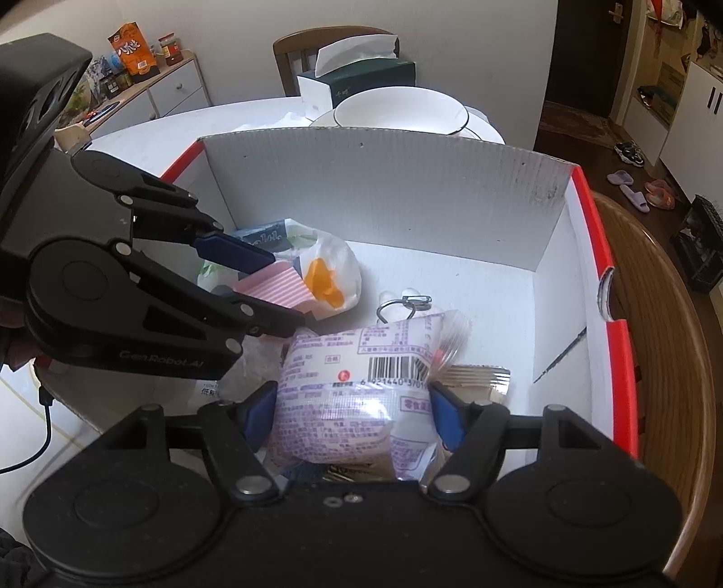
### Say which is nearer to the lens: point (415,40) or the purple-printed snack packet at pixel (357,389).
the purple-printed snack packet at pixel (357,389)

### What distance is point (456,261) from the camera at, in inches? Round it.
10 in

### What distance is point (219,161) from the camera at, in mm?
238 mm

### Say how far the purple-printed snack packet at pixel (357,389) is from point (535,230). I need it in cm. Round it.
19 cm

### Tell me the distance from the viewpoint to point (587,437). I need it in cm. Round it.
7 cm

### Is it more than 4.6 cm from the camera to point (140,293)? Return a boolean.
true

